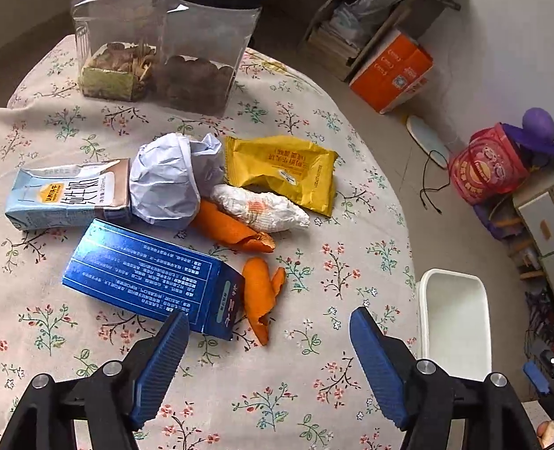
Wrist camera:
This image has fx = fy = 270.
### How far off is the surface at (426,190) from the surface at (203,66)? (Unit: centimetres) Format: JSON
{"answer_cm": 91.0}

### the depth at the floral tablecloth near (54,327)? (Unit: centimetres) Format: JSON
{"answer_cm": 15.5}

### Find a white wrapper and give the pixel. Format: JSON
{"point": [261, 210]}

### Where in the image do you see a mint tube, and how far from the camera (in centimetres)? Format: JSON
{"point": null, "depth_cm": null}

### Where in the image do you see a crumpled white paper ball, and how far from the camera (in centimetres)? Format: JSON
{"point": [173, 177], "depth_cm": 17.3}

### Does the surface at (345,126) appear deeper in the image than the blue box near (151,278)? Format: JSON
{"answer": true}

